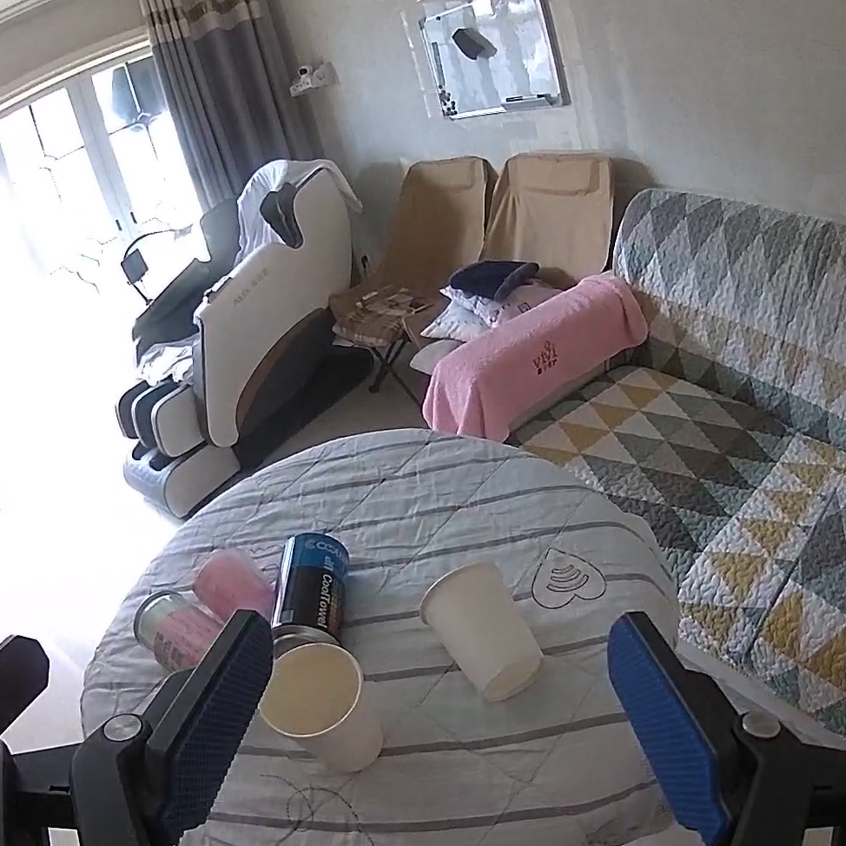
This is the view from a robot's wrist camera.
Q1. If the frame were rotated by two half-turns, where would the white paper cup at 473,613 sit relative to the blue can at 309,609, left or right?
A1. right

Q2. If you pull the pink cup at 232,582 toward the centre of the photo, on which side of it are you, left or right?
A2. right

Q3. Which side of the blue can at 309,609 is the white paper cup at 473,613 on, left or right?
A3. right

